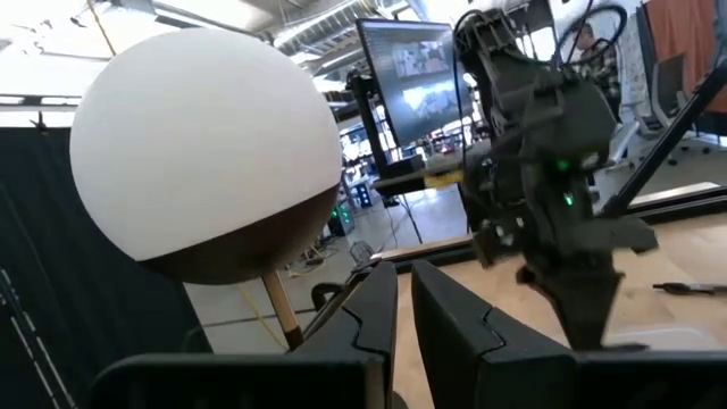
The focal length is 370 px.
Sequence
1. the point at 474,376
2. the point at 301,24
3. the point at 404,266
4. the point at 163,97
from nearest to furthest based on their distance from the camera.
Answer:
1. the point at 474,376
2. the point at 163,97
3. the point at 404,266
4. the point at 301,24

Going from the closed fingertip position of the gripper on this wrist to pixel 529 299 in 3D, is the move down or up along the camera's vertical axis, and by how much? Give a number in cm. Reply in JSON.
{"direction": "down", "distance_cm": 11.3}

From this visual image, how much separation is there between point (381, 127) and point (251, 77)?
1111mm

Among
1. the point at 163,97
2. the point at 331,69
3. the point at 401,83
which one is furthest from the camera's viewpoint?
the point at 331,69

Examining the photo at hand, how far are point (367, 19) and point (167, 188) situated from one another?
112.6cm

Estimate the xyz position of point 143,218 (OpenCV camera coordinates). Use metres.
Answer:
(-0.140, 0.007, 0.229)

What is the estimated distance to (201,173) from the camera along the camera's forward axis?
8.89 inches

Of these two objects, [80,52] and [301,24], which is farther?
[301,24]

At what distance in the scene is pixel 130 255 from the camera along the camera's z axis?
24.8cm

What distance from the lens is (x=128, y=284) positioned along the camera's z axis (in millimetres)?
2027

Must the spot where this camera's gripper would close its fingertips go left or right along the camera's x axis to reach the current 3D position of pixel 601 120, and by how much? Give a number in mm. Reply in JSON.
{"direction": "right", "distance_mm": 166}

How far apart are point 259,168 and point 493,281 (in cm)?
50.5

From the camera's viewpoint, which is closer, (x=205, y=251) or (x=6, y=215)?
(x=205, y=251)

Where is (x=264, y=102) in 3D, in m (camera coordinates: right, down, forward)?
(-0.067, -0.069, 0.242)

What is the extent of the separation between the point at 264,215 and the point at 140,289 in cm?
226.0

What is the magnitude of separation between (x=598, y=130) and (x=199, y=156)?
28.1 centimetres

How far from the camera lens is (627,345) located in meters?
0.344

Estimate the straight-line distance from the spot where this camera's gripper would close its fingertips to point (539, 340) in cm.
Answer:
5.2

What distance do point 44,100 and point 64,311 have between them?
208.1 centimetres

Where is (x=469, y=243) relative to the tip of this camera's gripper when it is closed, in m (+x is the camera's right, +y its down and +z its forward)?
(0.214, 0.058, 0.690)

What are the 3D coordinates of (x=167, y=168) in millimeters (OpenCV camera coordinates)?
(-122, -24, 223)

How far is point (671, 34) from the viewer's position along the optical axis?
113.92 inches

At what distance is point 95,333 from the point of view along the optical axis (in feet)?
5.970

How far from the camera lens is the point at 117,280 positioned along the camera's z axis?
6.482 ft

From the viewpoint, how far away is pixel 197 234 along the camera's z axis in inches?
9.05

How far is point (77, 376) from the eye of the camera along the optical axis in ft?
5.612
